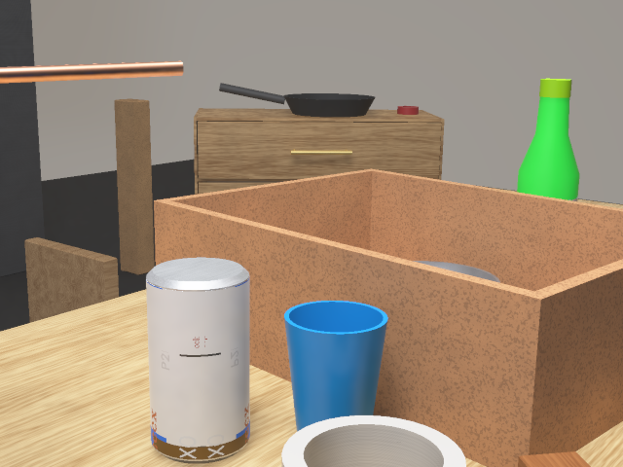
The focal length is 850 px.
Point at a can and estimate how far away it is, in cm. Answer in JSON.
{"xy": [199, 358], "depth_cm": 52.4}
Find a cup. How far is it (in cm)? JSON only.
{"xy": [334, 358], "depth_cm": 52.5}
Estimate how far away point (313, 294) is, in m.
0.639
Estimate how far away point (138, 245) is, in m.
3.403
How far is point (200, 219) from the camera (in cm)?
72.9
